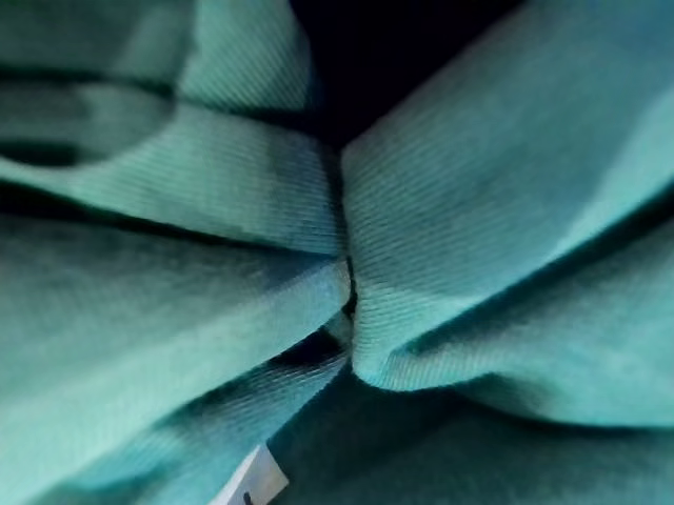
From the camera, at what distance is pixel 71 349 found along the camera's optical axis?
48mm

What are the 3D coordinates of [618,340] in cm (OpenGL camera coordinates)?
(4.9, -1.4, -5.7)

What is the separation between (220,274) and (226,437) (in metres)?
0.03

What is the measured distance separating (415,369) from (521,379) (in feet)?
0.07

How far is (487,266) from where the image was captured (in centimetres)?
5.5

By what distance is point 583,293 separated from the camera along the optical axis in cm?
5.5

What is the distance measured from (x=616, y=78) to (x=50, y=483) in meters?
0.10

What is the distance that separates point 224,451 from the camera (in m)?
0.06

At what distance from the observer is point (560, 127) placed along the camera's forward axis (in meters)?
0.05

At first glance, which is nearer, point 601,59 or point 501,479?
point 601,59

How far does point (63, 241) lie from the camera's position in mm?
52

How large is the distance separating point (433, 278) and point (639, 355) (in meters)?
0.04

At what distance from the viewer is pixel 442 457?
69 mm

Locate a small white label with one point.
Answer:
[251, 483]

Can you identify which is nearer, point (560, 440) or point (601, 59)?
point (601, 59)

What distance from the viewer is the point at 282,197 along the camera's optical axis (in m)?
0.06

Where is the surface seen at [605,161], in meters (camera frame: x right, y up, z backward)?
(0.037, 0.015, -0.046)
